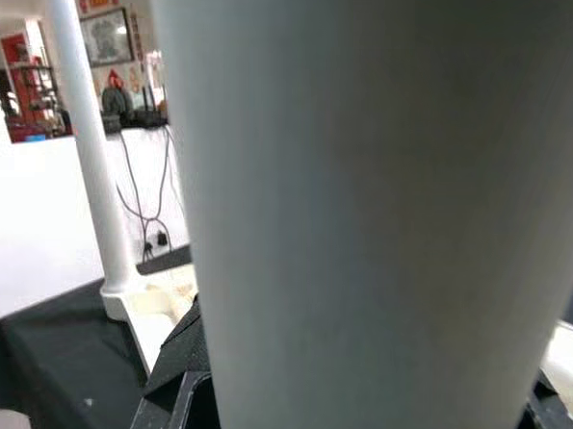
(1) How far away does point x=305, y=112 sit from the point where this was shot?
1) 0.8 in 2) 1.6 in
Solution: 2)
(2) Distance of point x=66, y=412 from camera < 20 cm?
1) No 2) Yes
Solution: 1)
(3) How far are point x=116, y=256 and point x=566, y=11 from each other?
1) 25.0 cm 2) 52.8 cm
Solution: 2)
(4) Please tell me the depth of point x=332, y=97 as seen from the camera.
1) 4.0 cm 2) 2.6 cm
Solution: 1)
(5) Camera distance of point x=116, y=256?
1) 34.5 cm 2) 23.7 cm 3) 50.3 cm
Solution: 3)
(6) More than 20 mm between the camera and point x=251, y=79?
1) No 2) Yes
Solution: 2)
